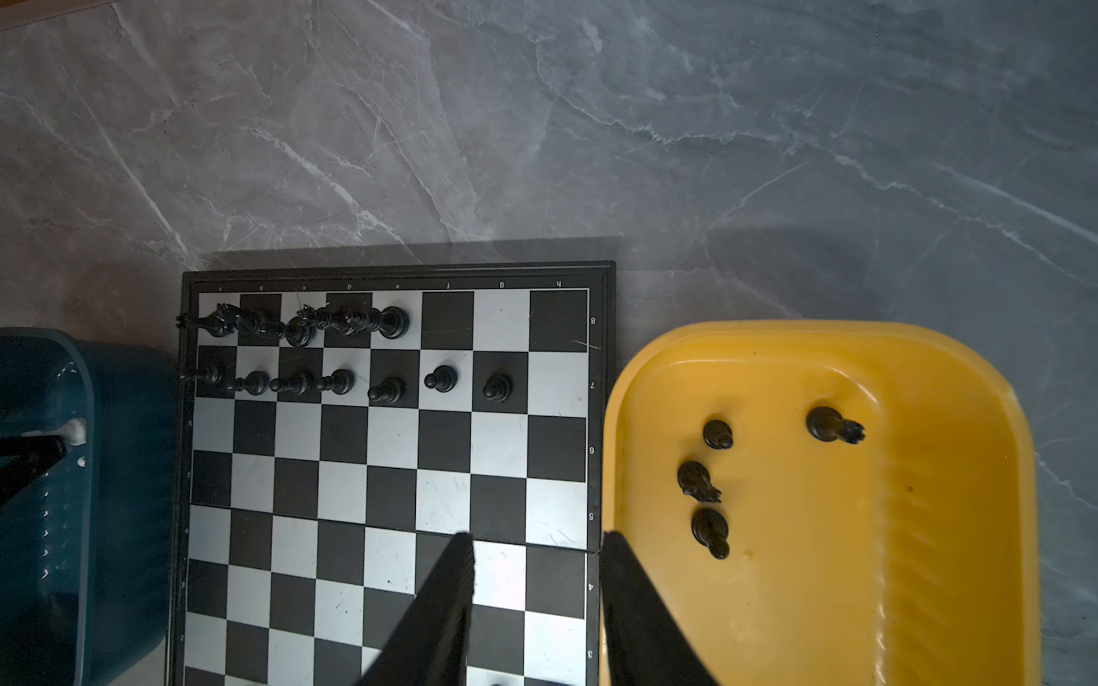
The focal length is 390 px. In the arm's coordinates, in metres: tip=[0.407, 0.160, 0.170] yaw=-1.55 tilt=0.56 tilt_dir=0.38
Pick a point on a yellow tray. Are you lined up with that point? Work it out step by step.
Yellow tray: at (875, 582)
Spot straight below the gripper: (582, 437)
Gap right in the picture: about 0.157 m
Gap up in the picture: about -0.070 m
Picture right, in the arm's axes = (cos(yaw), sin(yaw)) = (cos(-1.55), sin(-1.55)) = (0.021, -1.000)
Picture up, in the arm's axes = (-sin(yaw), cos(yaw)) = (1.000, 0.021)
Move = gap right * picture right + gap up * picture up = 0.157 * (0.021, -1.000) + (-0.070) * (1.000, 0.021) = (-0.067, -0.158) m
New position = tip + move = (0.407, 0.160) + (-0.067, -0.158) = (0.340, 0.002) m
Length of the move = sqrt((-0.067)^2 + (-0.158)^2) = 0.172 m
Lined up (within 0.02 m)? 0.172 >= 0.02, so no
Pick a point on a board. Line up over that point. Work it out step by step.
Board: at (329, 489)
Spot straight below the gripper: (582, 437)
Gap right in the picture: about -0.167 m
Gap up in the picture: about -0.039 m
Picture right, in the arm's axes = (cos(yaw), sin(yaw)) = (cos(-1.55), sin(-1.55)) = (0.021, -1.000)
Picture up, in the arm's axes = (-sin(yaw), cos(yaw)) = (1.000, 0.021)
Move = gap right * picture right + gap up * picture up = -0.167 * (0.021, -1.000) + (-0.039) * (1.000, 0.021) = (-0.043, 0.166) m
New position = tip + move = (0.407, 0.160) + (-0.043, 0.166) = (0.364, 0.326) m
Length of the move = sqrt((-0.043)^2 + 0.166^2) = 0.171 m
Lined up already (within 0.02 m)? 0.171 >= 0.02, so no
